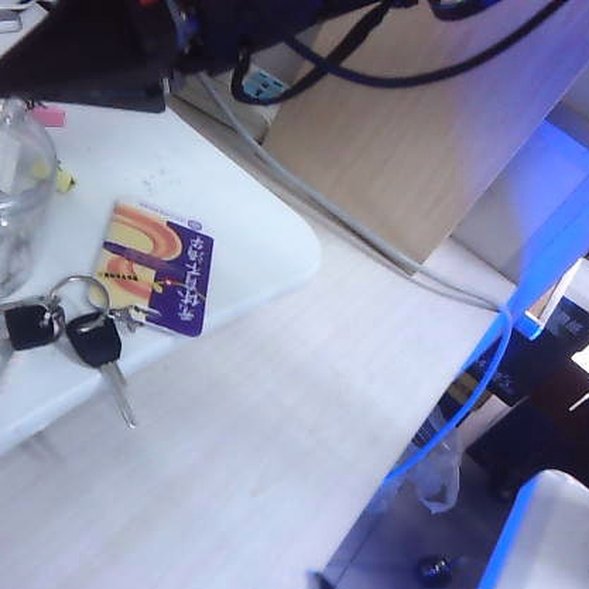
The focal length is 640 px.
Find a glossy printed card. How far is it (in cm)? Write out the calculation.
Pixel: (156, 253)
Endpoints: (101, 250), (208, 282)
Size in the image = sqrt((208 - 101)^2 + (282 - 250)^2) = 112 px
Actual size ≈ 6.9 cm
Distance = focal length * actual size / size in the image = 640 * 6.9 / 112 = 39.4 cm
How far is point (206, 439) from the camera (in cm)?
40.2
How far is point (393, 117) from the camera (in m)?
0.570
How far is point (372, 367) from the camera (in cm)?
50.9
